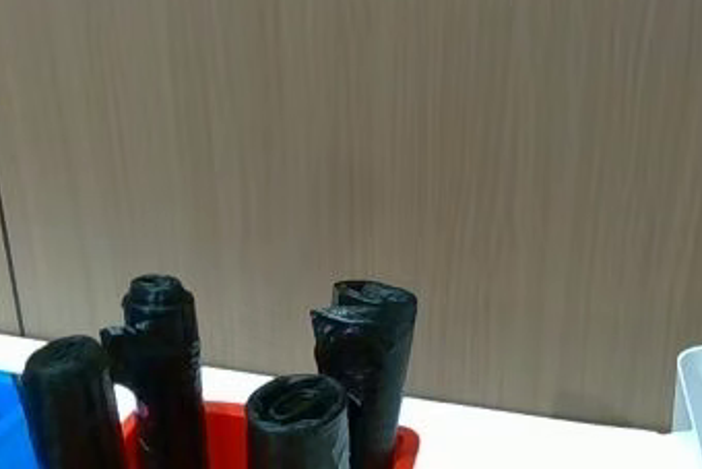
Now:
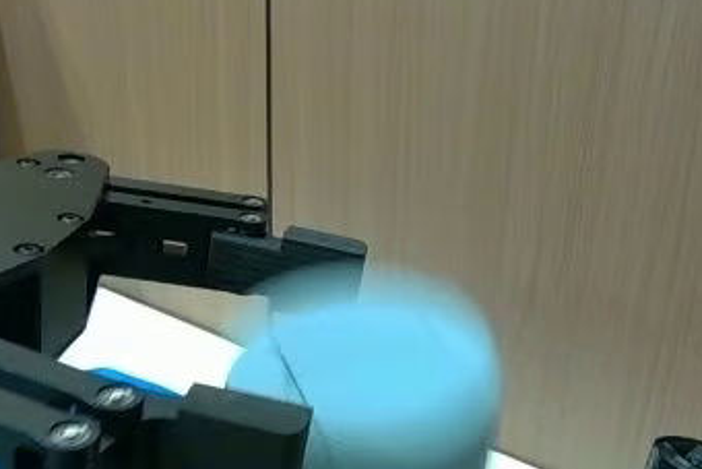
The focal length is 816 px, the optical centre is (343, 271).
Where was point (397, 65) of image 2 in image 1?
[97, 40]
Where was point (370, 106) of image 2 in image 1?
[79, 80]
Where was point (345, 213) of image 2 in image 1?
[73, 184]
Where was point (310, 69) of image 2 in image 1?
[17, 53]
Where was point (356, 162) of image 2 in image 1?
[74, 134]
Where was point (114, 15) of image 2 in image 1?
out of view
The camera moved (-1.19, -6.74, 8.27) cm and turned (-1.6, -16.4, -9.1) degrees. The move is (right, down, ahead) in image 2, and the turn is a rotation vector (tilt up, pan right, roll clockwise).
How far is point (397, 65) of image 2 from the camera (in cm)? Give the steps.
Match in image 1: (97, 40)
Lens distortion: small
With the camera's turn undone = (97, 40) rotated by (1.6, 16.4, 9.1) degrees = (375, 7)
Parallax in y = 7 − 65 = -58 px
Pixels from centre = 7 − 271 = -264 px
Depth = (focal length × move down − pixels from centre × move ahead) ÷ parallax = (816 × (-6.74) − (-264) × 8.27) ÷ (-58) = (-5499.84 − (-2183.28)) ÷ (-58) = -3316.56 ÷ (-58) = 57.2 cm
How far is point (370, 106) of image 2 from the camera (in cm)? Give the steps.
Match in image 1: (79, 80)
Lens distortion: small
With the camera's turn undone = (79, 80) rotated by (1.6, 16.4, 9.1) degrees = (353, 45)
Parallax in y = 45 − 106 = -61 px
Pixels from centre = 45 − 271 = -226 px
Depth = (focal length × move down − pixels from centre × move ahead) ÷ parallax = (816 × (-6.74) − (-226) × 8.27) ÷ (-61) = (-5499.84 − (-1869.02)) ÷ (-61) = -3630.82 ÷ (-61) = 59.5 cm
